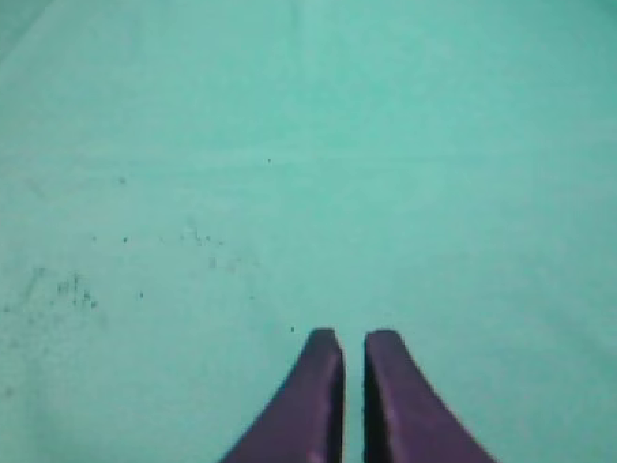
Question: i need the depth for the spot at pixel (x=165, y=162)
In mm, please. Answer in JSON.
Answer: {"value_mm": 405}

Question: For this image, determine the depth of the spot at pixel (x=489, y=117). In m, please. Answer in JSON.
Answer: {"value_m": 0.399}

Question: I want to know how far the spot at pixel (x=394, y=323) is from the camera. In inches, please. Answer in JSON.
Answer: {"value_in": 11.5}

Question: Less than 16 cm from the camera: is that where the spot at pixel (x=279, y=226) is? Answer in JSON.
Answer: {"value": false}

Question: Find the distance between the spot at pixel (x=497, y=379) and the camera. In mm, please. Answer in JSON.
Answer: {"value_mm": 266}

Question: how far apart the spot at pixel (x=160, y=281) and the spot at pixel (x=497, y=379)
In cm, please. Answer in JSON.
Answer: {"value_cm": 16.3}

